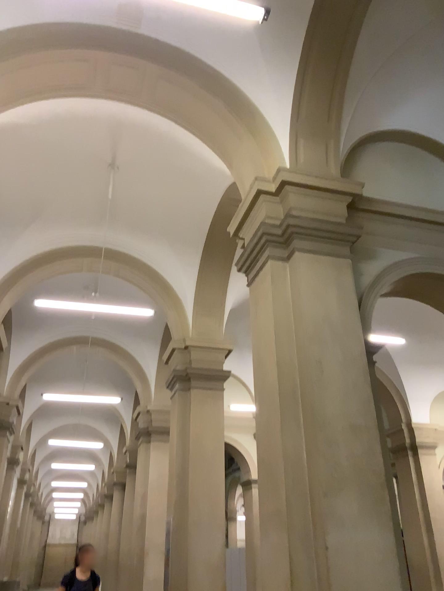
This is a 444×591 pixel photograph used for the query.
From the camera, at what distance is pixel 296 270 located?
4.22 m

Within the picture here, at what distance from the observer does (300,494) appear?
11.6 ft

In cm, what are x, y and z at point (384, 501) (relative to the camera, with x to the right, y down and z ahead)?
(114, 146, 349)

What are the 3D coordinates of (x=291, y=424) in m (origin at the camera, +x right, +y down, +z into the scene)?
(0.52, 1.00, 3.76)

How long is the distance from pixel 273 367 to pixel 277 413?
38 cm

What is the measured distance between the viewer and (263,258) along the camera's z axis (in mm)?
4527

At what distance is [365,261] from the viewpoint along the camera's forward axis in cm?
472

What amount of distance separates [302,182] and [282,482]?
2.66 m

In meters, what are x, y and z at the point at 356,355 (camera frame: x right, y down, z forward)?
(1.08, 0.50, 4.02)

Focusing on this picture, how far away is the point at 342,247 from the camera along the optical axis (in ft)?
14.7

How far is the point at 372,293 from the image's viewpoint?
459 centimetres

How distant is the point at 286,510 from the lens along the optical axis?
3.55 metres

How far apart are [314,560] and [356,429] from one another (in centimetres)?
94

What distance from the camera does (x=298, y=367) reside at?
12.8 ft

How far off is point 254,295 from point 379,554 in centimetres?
227

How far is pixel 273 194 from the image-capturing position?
462 centimetres
